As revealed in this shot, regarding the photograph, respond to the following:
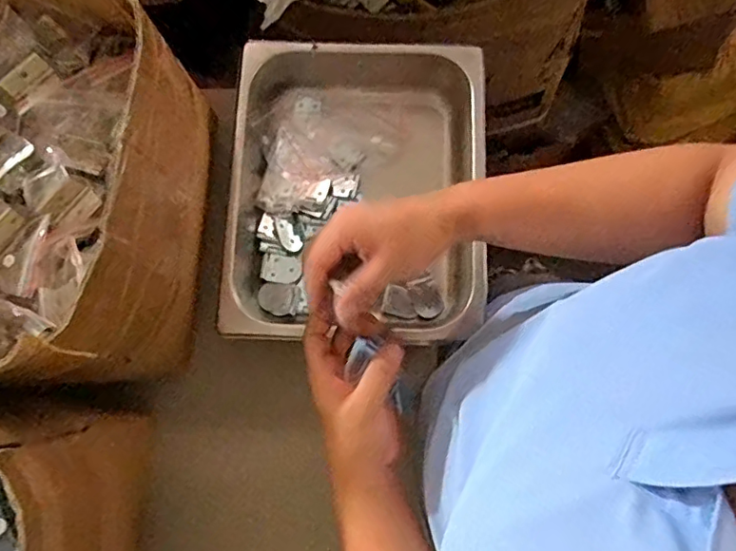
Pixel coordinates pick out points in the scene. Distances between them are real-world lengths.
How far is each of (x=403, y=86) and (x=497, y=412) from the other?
1.383 feet

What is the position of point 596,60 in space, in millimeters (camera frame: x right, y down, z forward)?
(378, -356, 914)

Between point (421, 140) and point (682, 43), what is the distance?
522 mm

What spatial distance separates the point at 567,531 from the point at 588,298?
14.1cm

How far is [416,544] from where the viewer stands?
15.83 inches

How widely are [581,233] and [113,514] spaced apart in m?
0.435

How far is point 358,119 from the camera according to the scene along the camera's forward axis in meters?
0.634

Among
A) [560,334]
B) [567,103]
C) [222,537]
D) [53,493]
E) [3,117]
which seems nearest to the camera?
[560,334]

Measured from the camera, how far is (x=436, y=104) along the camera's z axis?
0.627 metres

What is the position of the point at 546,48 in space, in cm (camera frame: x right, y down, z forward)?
(23.9, -30.4, 74.3)

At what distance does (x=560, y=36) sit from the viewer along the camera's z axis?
724 mm

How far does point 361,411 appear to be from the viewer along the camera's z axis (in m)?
0.405

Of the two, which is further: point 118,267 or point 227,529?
point 227,529

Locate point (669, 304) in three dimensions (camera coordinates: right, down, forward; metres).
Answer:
(0.146, 0.014, 0.268)

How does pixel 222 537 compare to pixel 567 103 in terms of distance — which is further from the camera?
pixel 567 103

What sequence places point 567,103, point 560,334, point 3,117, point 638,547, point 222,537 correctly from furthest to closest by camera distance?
point 567,103 → point 222,537 → point 3,117 → point 560,334 → point 638,547

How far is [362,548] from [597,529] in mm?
206

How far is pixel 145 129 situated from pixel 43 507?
0.272 metres

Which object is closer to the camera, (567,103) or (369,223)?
(369,223)

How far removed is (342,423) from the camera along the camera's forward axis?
40.2cm

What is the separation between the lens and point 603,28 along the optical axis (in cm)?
84.7

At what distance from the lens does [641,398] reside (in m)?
0.253

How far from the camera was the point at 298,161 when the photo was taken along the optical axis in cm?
61.7
